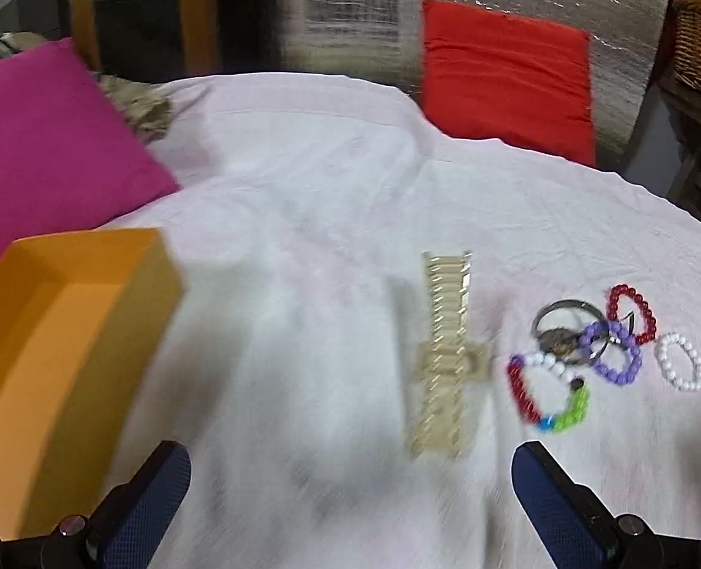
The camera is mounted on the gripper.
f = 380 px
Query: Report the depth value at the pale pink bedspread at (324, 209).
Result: 15.4 inches.
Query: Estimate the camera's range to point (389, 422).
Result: 8.6 inches.
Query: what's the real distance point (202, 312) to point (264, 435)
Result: 4.6 inches.
